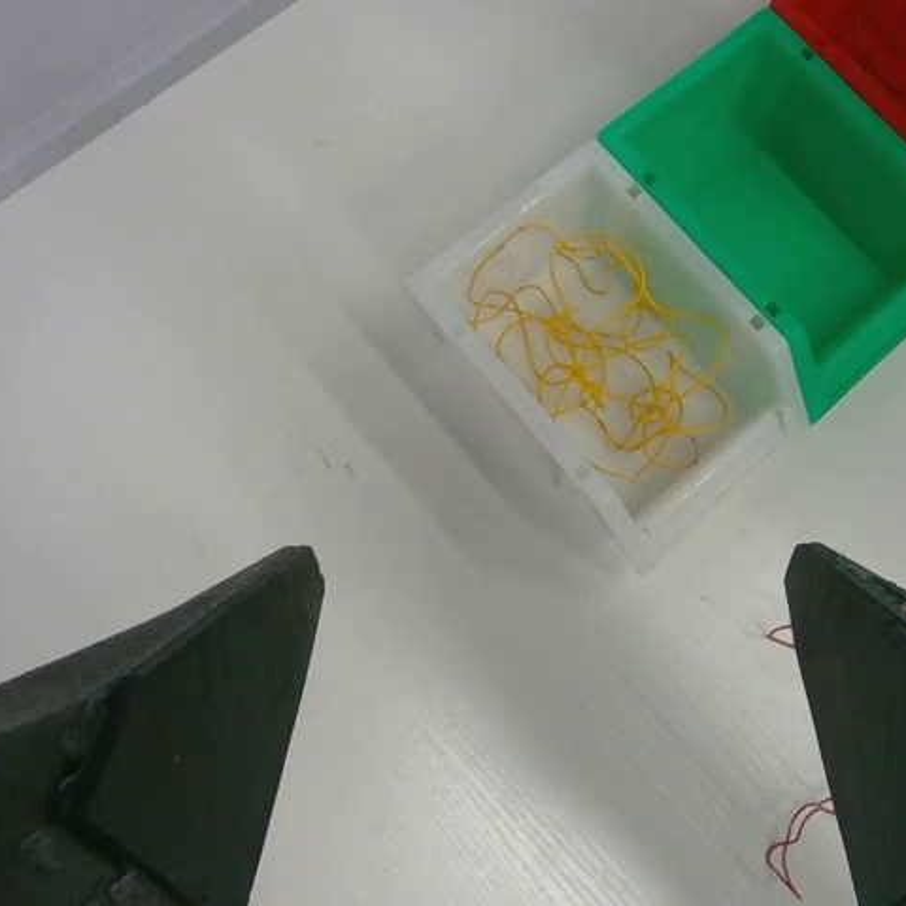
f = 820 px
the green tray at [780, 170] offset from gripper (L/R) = Right 14 centimetres
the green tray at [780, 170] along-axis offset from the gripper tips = 36 centimetres
